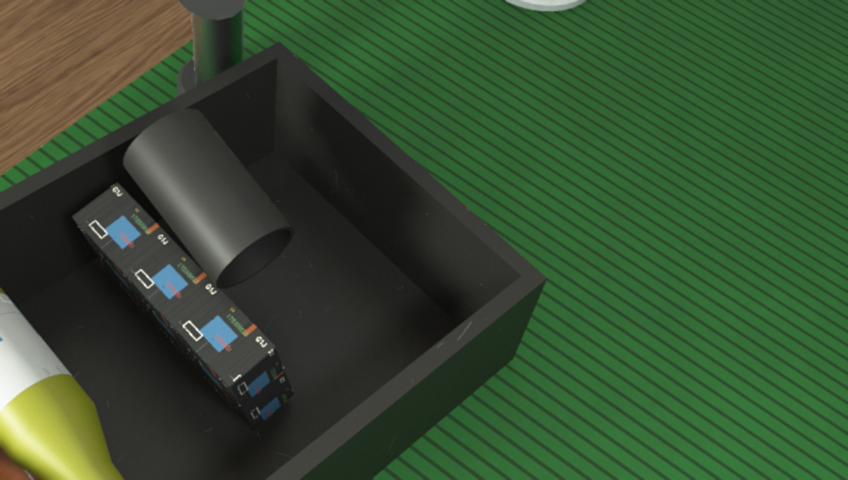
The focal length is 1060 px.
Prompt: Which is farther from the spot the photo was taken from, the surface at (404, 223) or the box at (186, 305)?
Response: surface at (404, 223)

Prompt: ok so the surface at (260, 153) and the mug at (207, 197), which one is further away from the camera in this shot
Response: surface at (260, 153)

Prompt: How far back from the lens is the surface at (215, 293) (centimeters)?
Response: 73.3

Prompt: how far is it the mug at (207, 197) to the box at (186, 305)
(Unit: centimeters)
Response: 7.9

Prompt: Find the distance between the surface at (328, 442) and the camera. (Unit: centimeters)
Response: 66.8

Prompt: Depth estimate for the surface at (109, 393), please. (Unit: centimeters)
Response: 79.3

